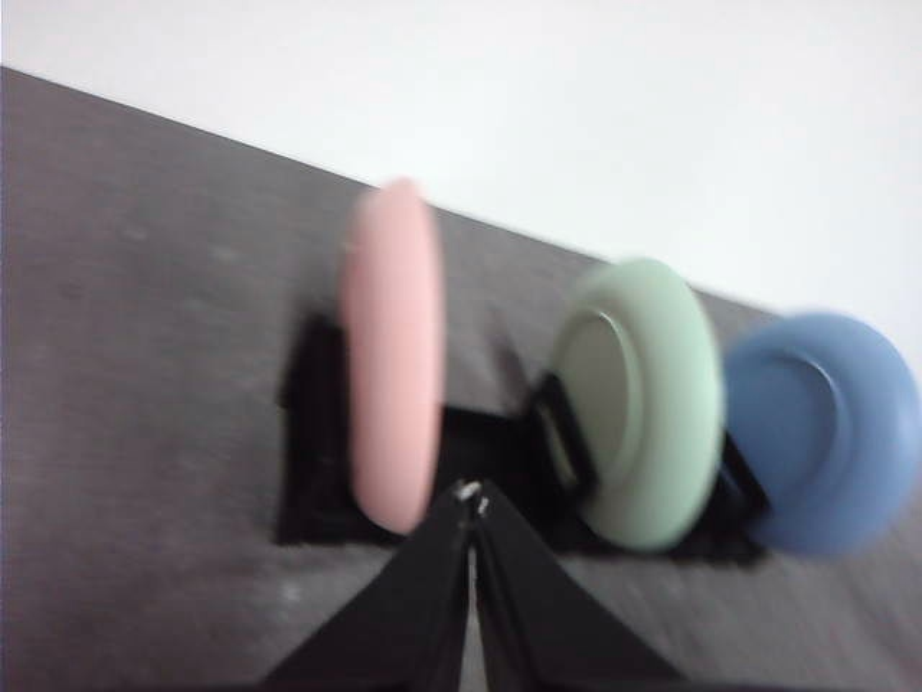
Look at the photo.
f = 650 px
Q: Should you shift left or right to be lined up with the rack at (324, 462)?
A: left
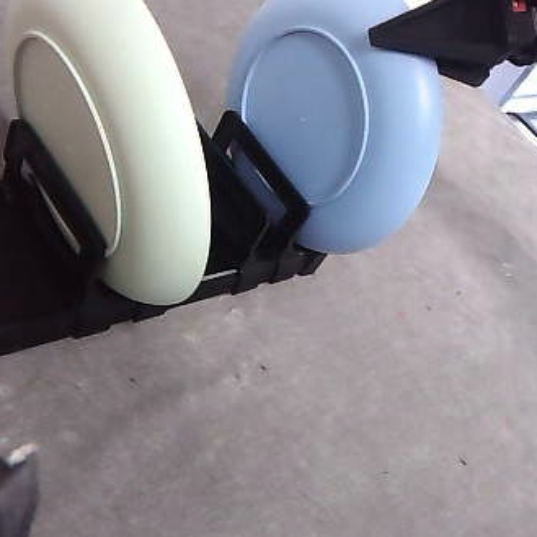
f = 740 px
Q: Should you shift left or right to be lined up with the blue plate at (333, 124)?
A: right
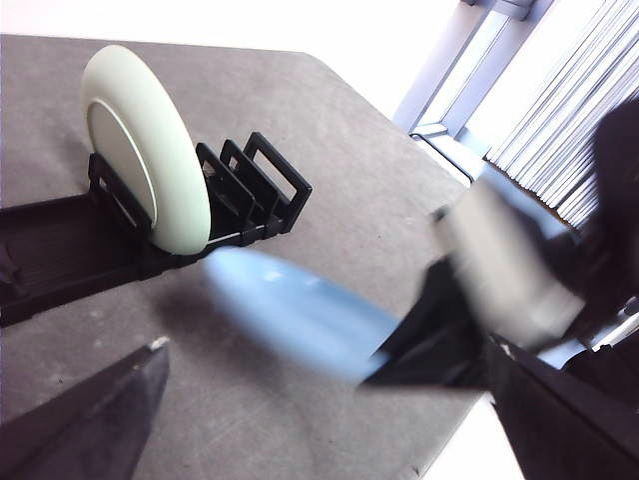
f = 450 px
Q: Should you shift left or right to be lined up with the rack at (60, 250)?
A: left
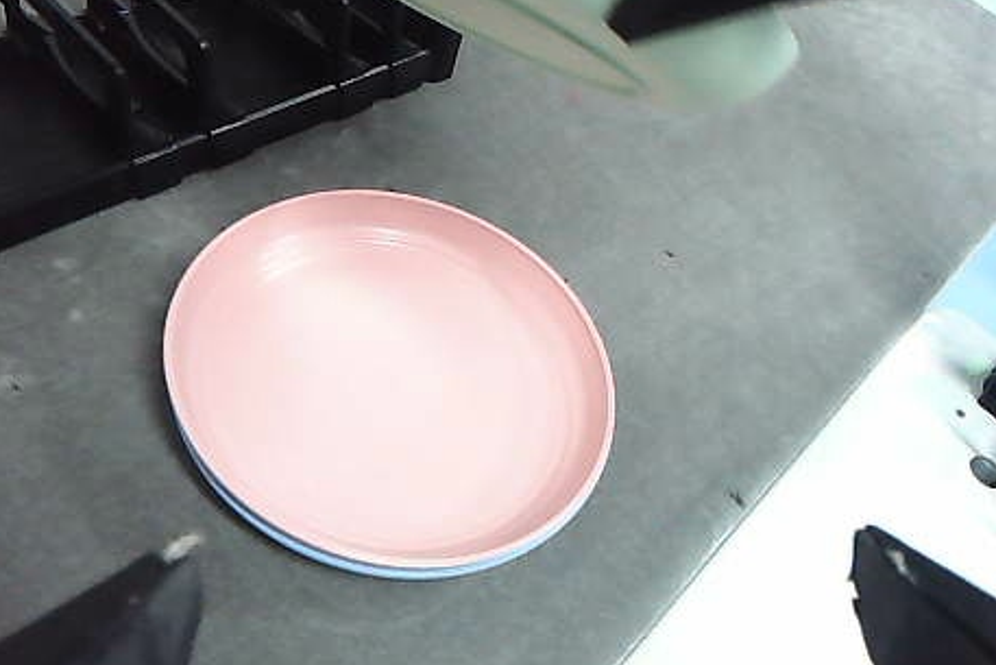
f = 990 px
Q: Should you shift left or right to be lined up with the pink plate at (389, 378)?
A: left
